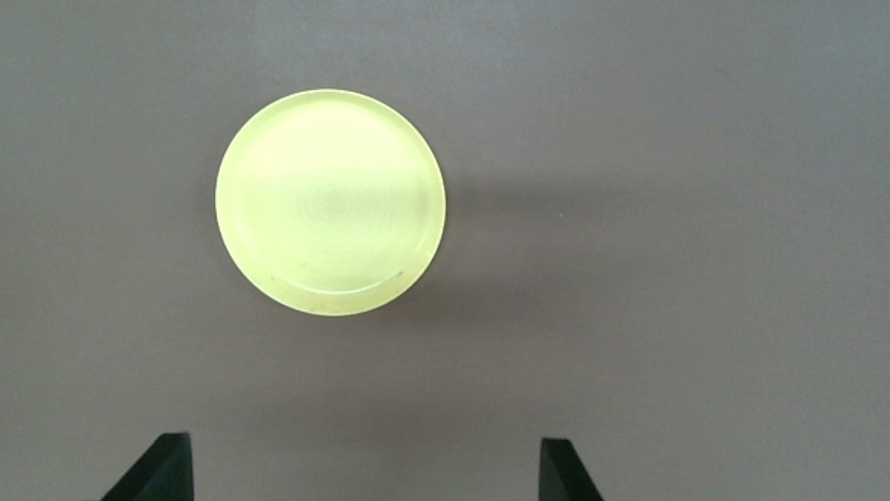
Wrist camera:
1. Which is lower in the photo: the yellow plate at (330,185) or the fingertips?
the fingertips
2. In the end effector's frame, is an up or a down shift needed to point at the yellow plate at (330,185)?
up
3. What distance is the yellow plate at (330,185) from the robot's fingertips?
about 340 millimeters
